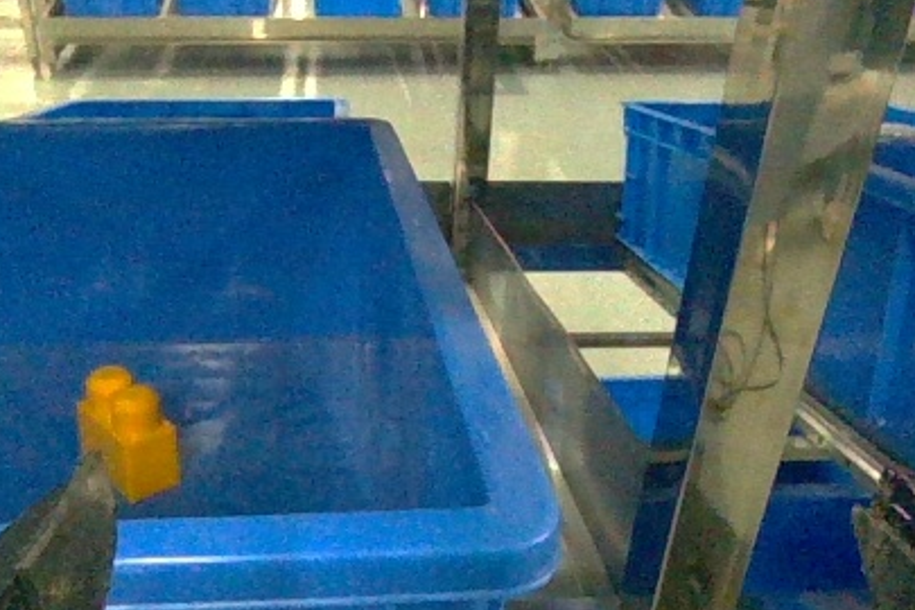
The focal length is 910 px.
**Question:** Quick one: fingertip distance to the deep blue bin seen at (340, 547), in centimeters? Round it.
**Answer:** 11 centimeters.

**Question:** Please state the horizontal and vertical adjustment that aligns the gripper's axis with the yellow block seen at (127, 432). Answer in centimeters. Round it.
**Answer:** 15 centimeters to the left, then 24 centimeters down.

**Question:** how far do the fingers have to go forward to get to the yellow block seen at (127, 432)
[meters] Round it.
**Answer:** 0.32 meters.

